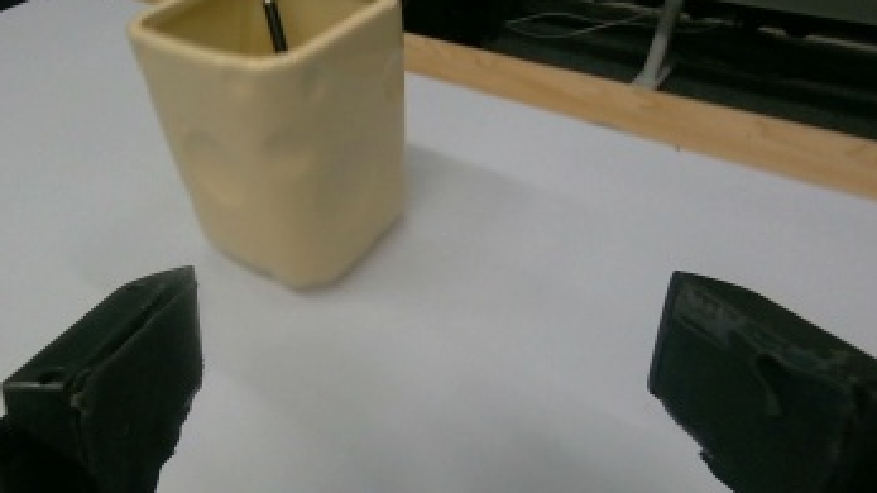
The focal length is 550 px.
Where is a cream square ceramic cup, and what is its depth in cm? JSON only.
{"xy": [284, 122], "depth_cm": 18.3}
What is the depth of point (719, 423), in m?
0.079
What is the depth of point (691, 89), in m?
1.557
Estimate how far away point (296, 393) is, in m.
0.217
